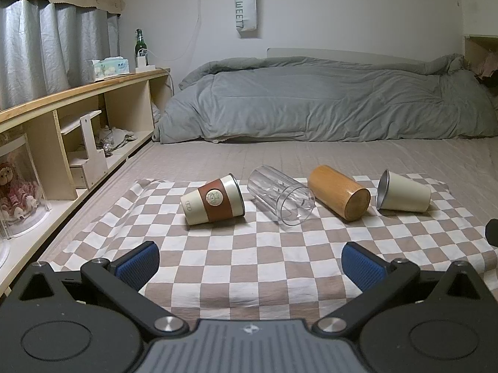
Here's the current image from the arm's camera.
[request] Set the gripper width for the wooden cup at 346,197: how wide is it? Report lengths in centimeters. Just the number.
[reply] 6.9
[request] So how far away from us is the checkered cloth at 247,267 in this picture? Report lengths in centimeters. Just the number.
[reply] 39.5
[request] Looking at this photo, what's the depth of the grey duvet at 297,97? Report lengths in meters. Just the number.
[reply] 1.206
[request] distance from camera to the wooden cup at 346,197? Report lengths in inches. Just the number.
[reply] 18.4
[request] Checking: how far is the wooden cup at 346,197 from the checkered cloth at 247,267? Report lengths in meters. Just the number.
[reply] 0.212
